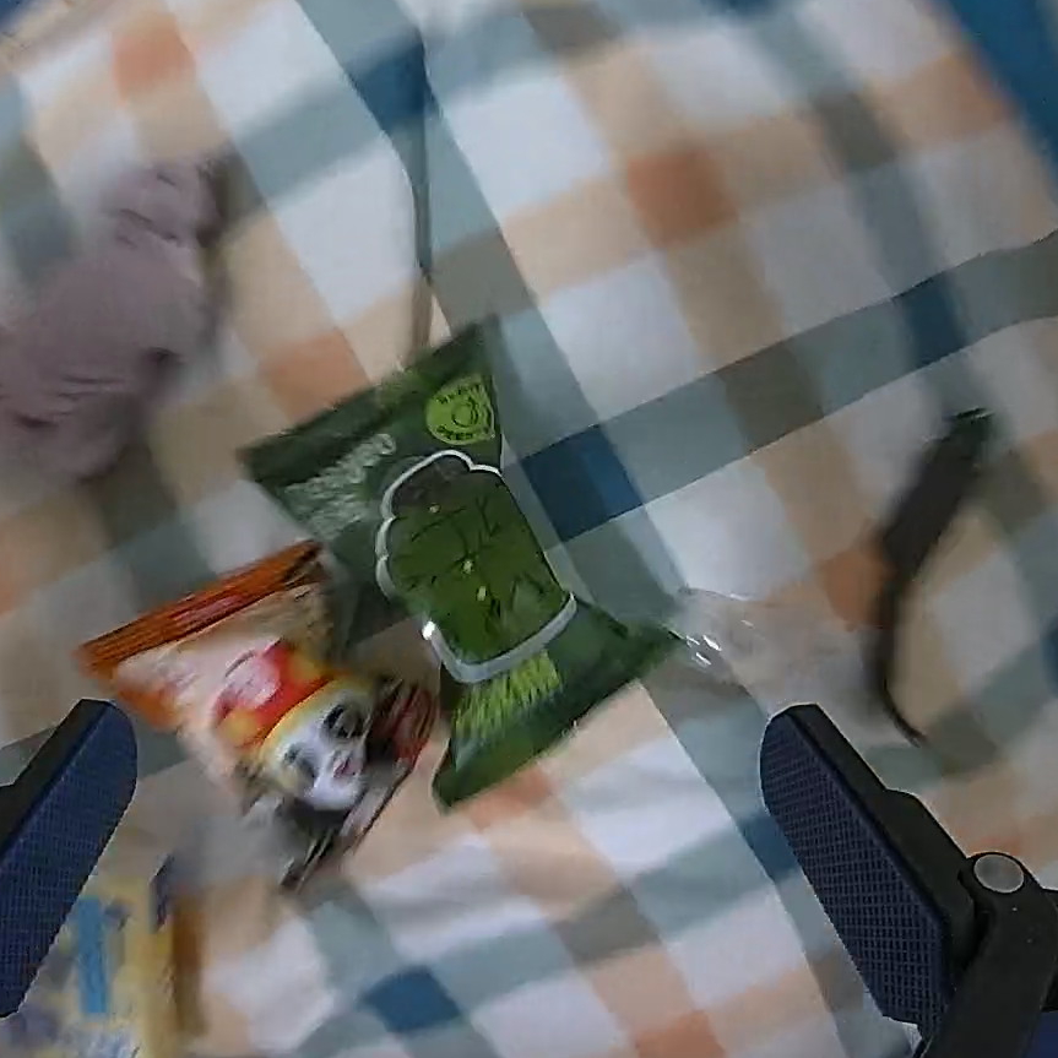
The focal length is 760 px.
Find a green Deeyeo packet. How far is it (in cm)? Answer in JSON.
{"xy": [392, 475], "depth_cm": 24.0}
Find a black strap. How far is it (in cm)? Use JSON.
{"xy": [951, 464], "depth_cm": 26.6}
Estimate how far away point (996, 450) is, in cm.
26.4
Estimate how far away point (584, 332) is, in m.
0.27
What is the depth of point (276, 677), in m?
0.24
